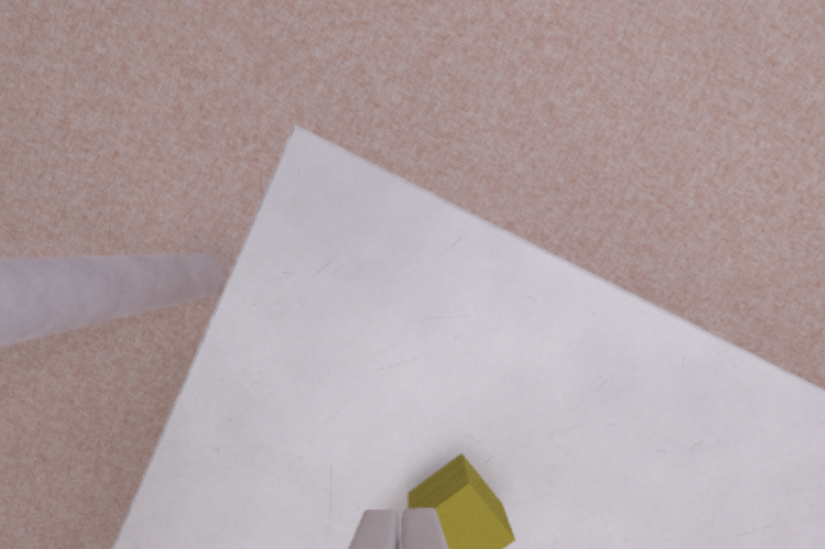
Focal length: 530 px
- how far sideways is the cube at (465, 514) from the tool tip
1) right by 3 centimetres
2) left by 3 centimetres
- 1
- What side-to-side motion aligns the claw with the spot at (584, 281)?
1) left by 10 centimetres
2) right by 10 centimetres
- 2
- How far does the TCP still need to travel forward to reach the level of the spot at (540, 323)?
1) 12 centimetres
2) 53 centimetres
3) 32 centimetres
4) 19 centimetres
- 4
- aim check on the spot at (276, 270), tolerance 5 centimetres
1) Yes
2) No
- 2
